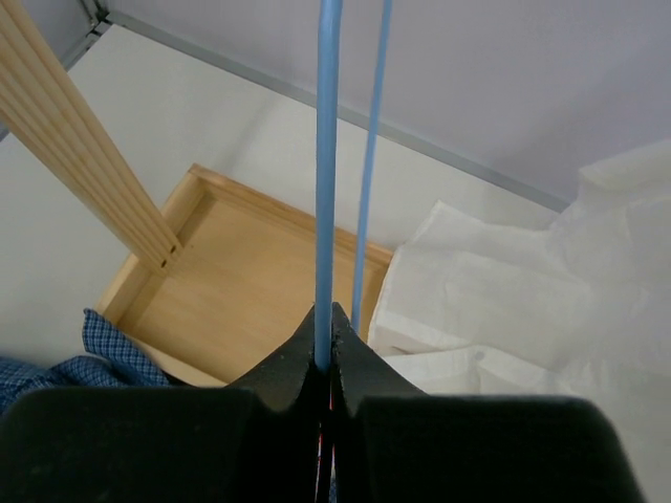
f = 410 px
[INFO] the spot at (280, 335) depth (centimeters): 50.4
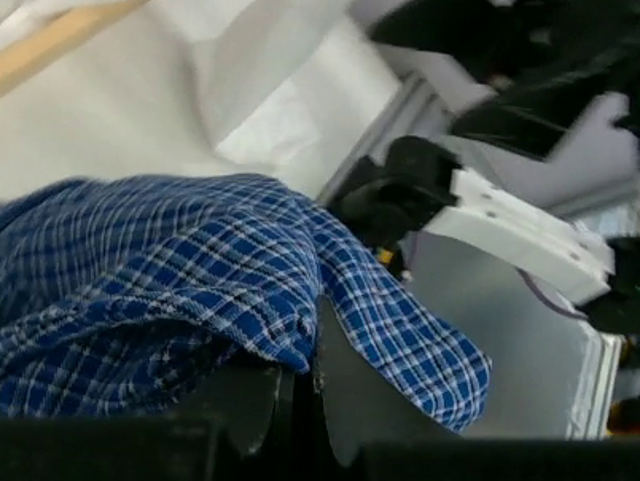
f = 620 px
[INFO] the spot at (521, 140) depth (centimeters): 37.8
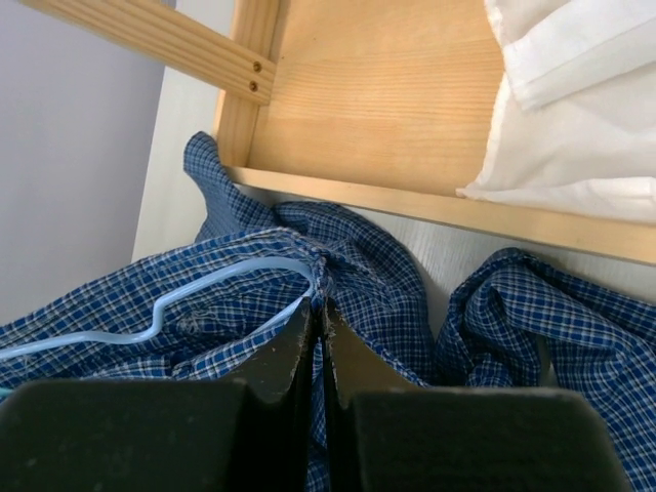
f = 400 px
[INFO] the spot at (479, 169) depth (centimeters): 28.4
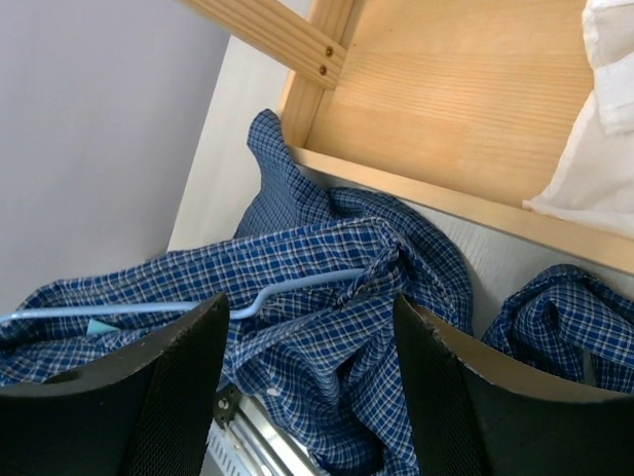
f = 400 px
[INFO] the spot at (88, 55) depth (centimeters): 62.7
